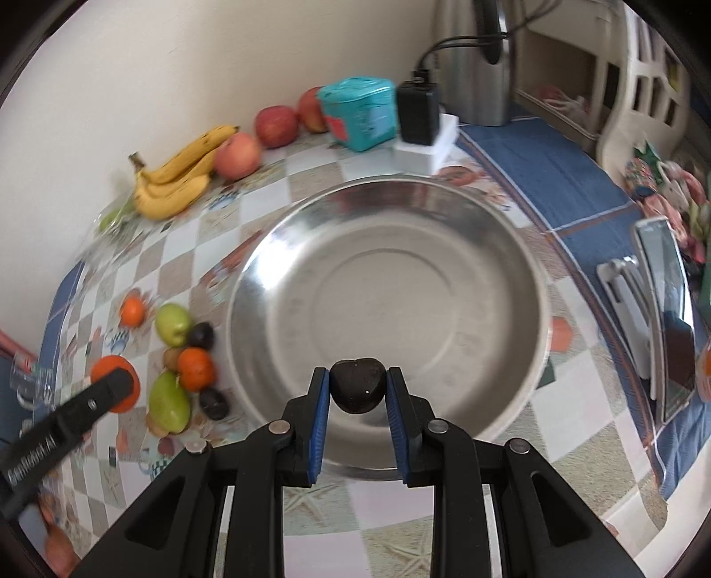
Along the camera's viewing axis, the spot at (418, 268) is 214 millimeters out.
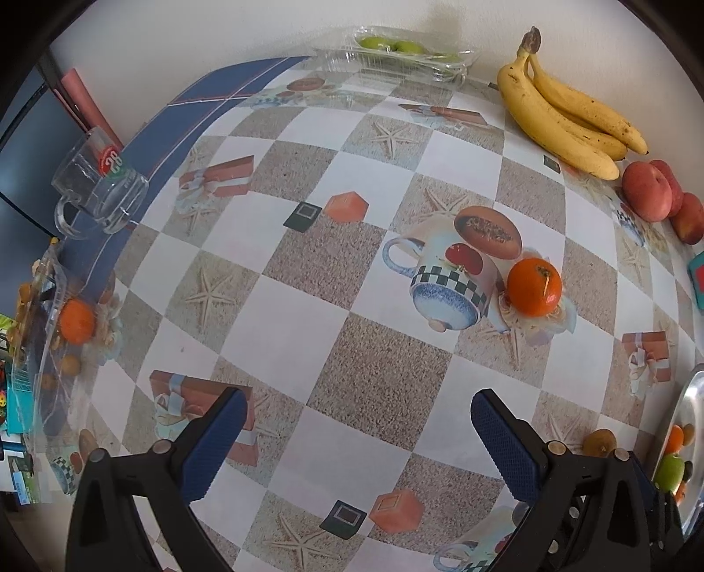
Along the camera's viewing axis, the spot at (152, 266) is 187 millimeters out.
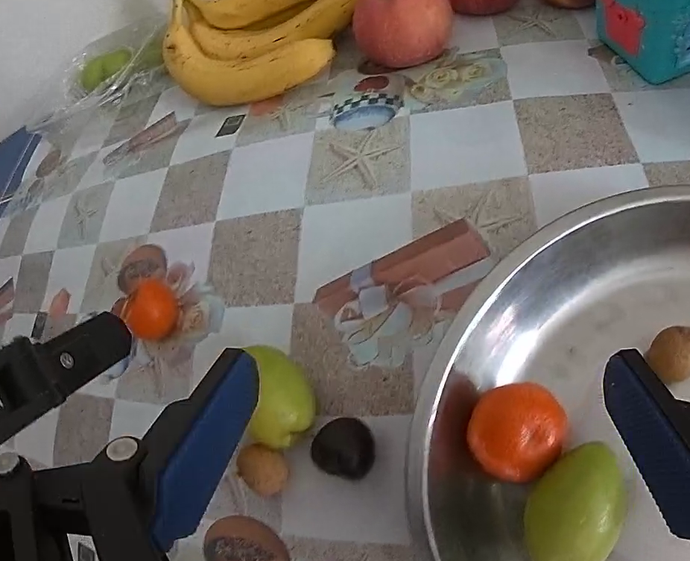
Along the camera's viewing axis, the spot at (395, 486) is 191 millimeters out.
